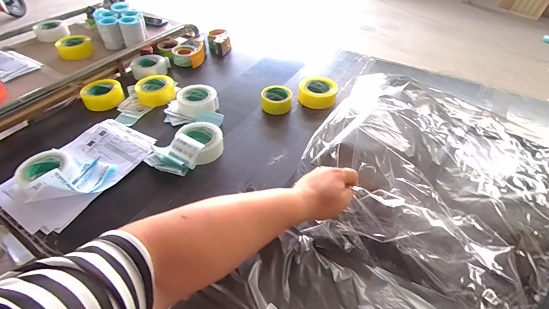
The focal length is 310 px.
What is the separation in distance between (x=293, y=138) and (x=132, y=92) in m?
0.49

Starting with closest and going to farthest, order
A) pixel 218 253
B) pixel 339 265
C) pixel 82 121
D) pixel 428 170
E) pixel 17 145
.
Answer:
pixel 218 253
pixel 339 265
pixel 428 170
pixel 17 145
pixel 82 121

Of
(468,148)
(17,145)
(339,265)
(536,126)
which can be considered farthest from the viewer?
(536,126)

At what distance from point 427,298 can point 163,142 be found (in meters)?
0.66

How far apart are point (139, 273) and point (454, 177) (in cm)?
56.3

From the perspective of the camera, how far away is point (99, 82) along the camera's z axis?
82.6 cm

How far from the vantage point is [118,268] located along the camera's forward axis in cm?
27.2

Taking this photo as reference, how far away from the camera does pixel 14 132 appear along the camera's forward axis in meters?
0.69

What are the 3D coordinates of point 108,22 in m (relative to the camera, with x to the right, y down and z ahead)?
(-0.502, -0.398, 0.895)

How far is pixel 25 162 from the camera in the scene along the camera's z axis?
0.59m

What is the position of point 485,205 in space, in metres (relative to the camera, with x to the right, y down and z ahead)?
(0.361, 0.086, 0.545)

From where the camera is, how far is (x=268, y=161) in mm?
784

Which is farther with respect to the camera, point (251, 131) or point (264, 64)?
point (264, 64)

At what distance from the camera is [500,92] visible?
1054mm

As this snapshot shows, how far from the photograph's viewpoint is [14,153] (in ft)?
2.26

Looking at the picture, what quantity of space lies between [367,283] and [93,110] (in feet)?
2.54

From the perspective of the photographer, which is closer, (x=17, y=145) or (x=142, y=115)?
(x=17, y=145)

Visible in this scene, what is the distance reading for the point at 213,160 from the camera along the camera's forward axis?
30.47 inches

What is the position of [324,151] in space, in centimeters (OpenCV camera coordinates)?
(10.4, -0.7, 64.6)

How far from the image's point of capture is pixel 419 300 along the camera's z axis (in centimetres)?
41.5

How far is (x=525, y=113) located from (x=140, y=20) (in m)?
1.23

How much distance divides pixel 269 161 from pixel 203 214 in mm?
457

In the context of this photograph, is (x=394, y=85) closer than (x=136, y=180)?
No
